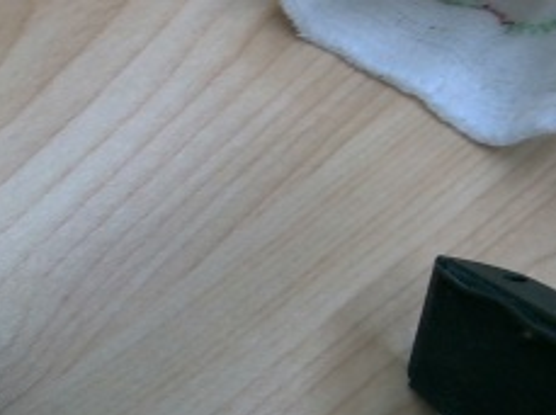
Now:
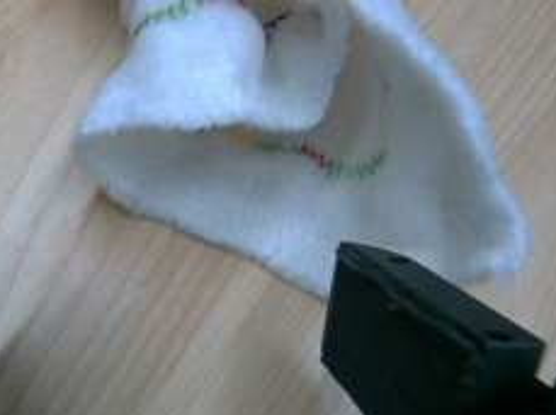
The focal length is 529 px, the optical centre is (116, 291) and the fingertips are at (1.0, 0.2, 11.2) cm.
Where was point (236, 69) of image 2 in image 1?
out of view
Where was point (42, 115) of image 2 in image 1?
out of view
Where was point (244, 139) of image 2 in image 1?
out of view
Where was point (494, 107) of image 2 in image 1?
out of view
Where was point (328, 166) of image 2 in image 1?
[509, 24]
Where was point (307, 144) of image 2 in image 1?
[488, 5]
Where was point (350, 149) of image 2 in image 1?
[537, 10]
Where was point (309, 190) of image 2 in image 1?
[484, 41]
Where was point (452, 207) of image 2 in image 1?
out of view
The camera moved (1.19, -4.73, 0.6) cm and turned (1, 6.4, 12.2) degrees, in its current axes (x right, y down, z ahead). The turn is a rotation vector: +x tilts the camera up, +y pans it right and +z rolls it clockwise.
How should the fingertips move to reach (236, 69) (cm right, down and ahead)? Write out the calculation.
Same point in image 1: out of view, so can't triangulate
Depth ≈ 11.8 cm
Right of the camera = (x - centre x) * depth / focal length = (236 - 116) * 11.8 / 529 = 2.7 cm
Down from the camera = (y - centre y) * depth / focal length = (69 - 291) * 11.8 / 529 = -5.0 cm
Offset = (right, down, depth) - fingertips = (2.7, -5.0, 11.8) - (1.0, 0.2, 11.2) = (1.7, -5.2, 0.6) cm
Between the fingers? no
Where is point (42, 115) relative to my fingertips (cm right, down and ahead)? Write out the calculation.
Same point in image 1: out of view, so can't triangulate
Depth ≈ 13.6 cm
Right of the camera = (x - centre x) * depth / focal length = (42 - 116) * 13.6 / 529 = -1.9 cm
Down from the camera = (y - centre y) * depth / focal length = (115 - 291) * 13.6 / 529 = -4.5 cm
Offset = (right, down, depth) - fingertips = (-1.9, -4.5, 13.6) - (1.0, 0.2, 11.2) = (-2.9, -4.7, 2.4) cm
Between the fingers? no
